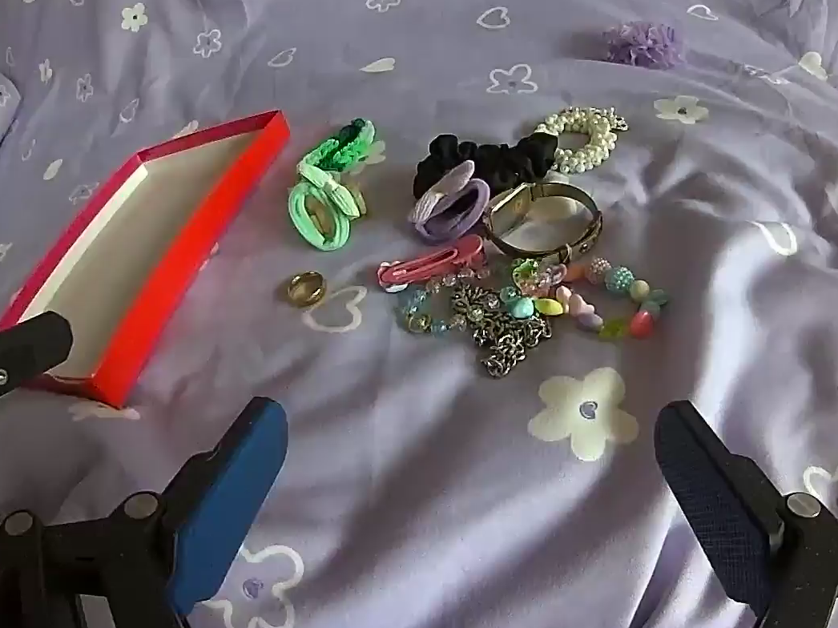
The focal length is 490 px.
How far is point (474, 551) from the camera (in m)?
0.14
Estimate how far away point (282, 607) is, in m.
0.13
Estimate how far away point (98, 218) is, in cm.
39.1
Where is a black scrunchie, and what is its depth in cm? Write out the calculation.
Position in the image: (503, 166)
Edge pixels: (417, 166), (553, 162)
Apparent span = √((553 - 417)² + (166 - 162)²) = 136 px
Physical span ≈ 8.3 cm
Depth = focal length · physical span / apparent span = 490 · 8.3 / 136 = 29.9 cm
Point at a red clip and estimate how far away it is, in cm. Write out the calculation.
Position in the image: (467, 253)
Edge pixels: (376, 275), (481, 248)
Apparent span = √((481 - 376)² + (275 - 248)²) = 108 px
Physical span ≈ 5.7 cm
Depth = focal length · physical span / apparent span = 490 · 5.7 / 108 = 25.9 cm
